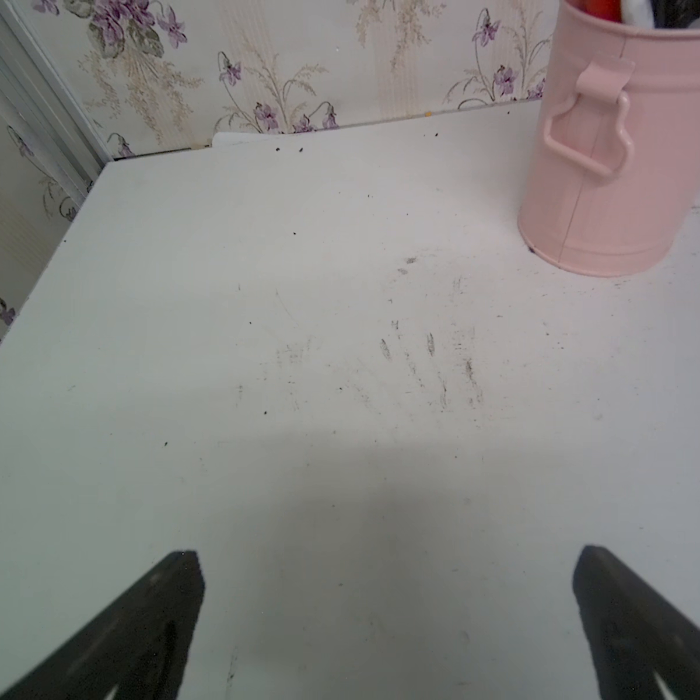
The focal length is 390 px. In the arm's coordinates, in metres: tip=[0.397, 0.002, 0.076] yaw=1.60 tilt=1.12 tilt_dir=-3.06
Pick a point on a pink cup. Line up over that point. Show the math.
Pink cup: at (636, 153)
Spot straight below the gripper: (412, 600)
Offset right in the picture ≈ 0.110 m
Offset up in the picture ≈ 0.149 m
Picture right, in the arm's axes = (cos(yaw), sin(yaw)) = (cos(1.60), sin(1.60)) = (-0.029, 1.000)
Picture up, in the arm's axes = (-sin(yaw), cos(yaw)) = (-1.000, -0.029)
Move = offset right × picture right + offset up × picture up = 0.110 × (-0.029, 1.000) + 0.149 × (-1.000, -0.029) = (-0.152, 0.106) m
Target = tip + move = (0.397, 0.002) + (-0.152, 0.106) = (0.245, 0.108) m
Distance to move = √((-0.152)² + 0.106²) = 0.185 m
Already lined up (within 0.02 m)? 0.185 ≥ 0.02, so no
